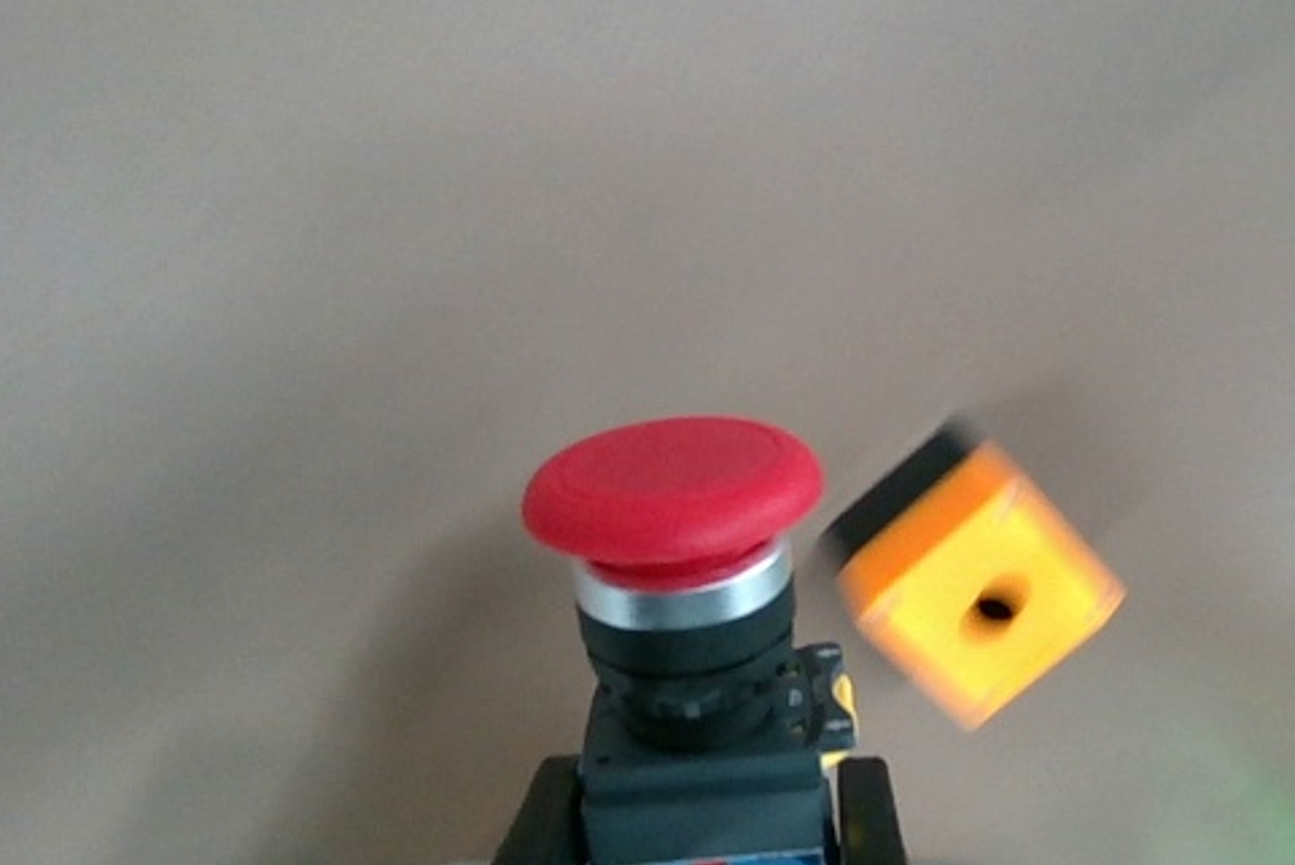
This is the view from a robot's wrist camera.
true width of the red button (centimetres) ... 3.8
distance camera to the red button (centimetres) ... 13.1
